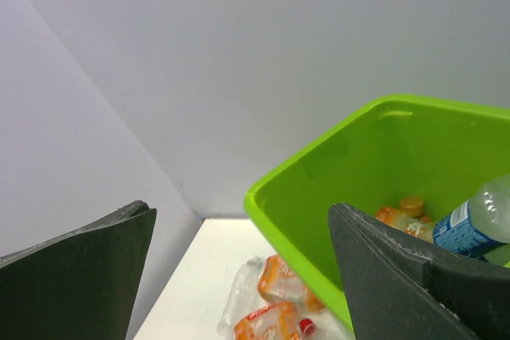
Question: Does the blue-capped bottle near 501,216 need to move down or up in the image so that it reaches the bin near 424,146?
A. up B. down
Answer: A

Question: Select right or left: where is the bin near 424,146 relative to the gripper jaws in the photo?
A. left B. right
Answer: B

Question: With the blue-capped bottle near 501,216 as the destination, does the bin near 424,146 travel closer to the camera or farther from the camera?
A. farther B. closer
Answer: B

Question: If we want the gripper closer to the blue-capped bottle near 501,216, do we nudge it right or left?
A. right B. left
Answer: A

